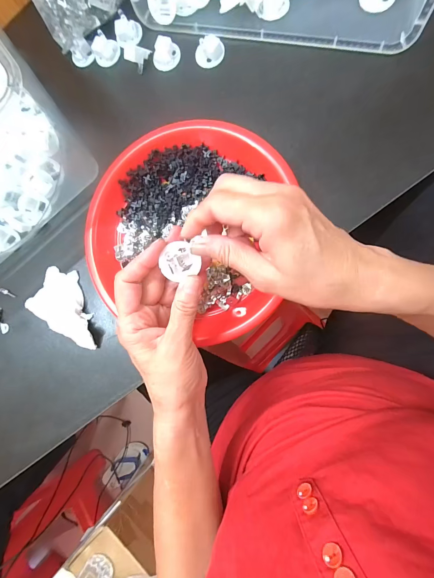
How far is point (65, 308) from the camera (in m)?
0.314
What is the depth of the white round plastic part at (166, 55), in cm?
32.0
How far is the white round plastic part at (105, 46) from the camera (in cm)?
33.4
